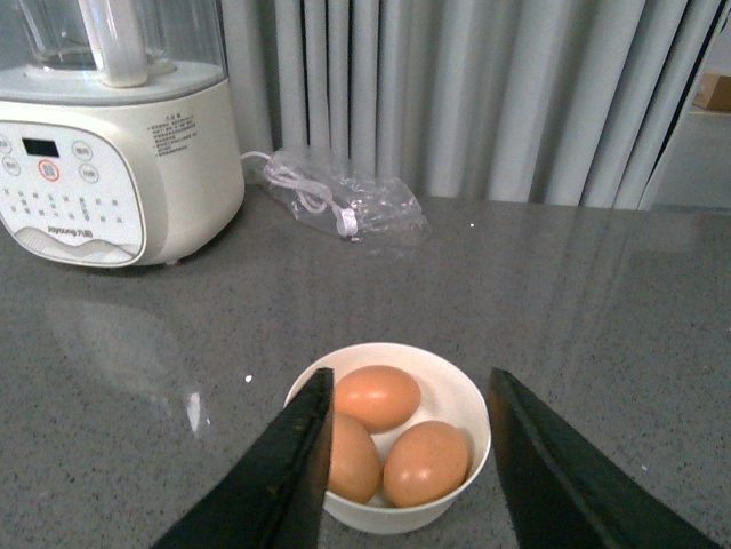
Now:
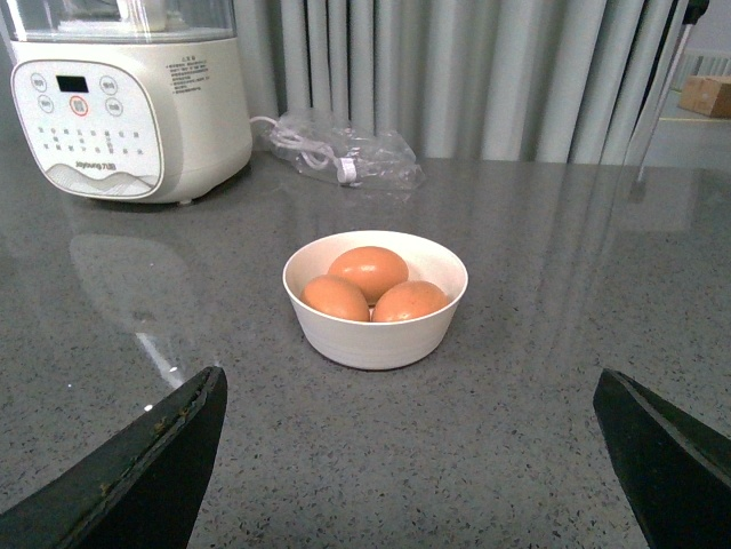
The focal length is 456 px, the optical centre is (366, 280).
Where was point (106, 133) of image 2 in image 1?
[81, 199]
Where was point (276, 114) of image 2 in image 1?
[271, 149]
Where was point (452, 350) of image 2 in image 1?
[471, 498]
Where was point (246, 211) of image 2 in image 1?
[237, 275]
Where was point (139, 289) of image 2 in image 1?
[119, 399]
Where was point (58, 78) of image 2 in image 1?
[25, 140]
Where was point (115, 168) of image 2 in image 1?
[92, 235]
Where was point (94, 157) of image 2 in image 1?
[68, 223]
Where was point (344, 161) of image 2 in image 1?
[344, 214]
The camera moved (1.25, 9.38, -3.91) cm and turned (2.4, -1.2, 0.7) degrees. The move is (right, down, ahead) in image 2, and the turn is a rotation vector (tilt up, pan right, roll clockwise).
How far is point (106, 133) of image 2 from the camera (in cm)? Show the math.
Match in image 1: (81, 199)
Lens distortion: small
With the camera's turn undone = (81, 199) rotated by (-2.4, 1.2, -0.7) degrees = (95, 223)
Disparity in y = 223 − 133 = 90 px
Pixels from centre = 223 − 280 = -57 px
Depth = (focal length × move down − pixels from centre × move ahead) / disparity = (456 × 9.38 − (-57) × (-3.91)) / 90 = (4277.28 − 222.87) / 90 = 4054.41 / 90 = 45.0 cm
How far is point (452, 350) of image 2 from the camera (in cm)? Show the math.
Match in image 1: (471, 498)
Lens distortion: small
With the camera's turn undone = (471, 498) rotated by (-2.4, 1.2, -0.7) degrees = (486, 522)
Disparity in y = 522 − 350 = 172 px
Pixels from centre = 522 − 280 = 242 px
Depth = (focal length × move down − pixels from centre × move ahead) / disparity = (456 × 9.38 − 242 × (-3.91)) / 172 = (4277.28 − (-946.22)) / 172 = 5223.5 / 172 = 30.4 cm
